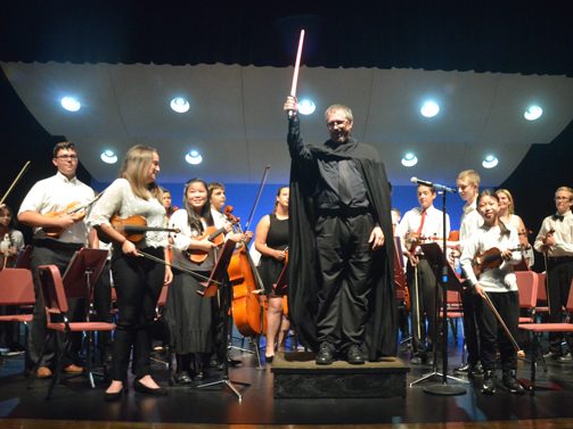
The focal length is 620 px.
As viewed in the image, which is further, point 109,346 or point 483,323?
point 109,346

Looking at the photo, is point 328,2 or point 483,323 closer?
point 483,323

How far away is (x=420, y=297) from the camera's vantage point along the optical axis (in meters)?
5.57

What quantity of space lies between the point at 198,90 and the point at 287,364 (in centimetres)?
511

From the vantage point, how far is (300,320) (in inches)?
160

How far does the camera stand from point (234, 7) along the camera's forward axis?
693cm

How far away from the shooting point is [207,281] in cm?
419

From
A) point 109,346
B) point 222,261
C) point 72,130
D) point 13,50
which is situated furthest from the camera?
point 72,130

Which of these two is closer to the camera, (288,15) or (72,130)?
(288,15)

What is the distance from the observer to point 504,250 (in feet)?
13.2

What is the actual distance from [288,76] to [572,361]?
472 centimetres

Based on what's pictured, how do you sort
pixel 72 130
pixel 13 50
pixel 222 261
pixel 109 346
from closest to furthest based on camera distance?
1. pixel 222 261
2. pixel 109 346
3. pixel 13 50
4. pixel 72 130

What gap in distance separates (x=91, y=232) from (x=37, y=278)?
2.35ft

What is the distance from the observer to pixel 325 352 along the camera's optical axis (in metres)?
3.85

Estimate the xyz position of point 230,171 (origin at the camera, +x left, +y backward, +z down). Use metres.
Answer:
(0.82, -9.09, -0.64)

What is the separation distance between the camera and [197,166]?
9.00 m

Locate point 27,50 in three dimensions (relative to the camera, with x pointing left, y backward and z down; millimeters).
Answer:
(2963, -7178, -1884)

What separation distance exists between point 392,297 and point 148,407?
1.66 m

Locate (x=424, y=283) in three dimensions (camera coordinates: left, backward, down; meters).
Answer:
(-1.25, -5.53, 0.63)

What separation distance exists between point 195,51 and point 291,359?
4.40 m

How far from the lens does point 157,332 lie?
5412 mm

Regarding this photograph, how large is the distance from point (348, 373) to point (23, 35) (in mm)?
5507

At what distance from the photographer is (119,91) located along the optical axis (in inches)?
318
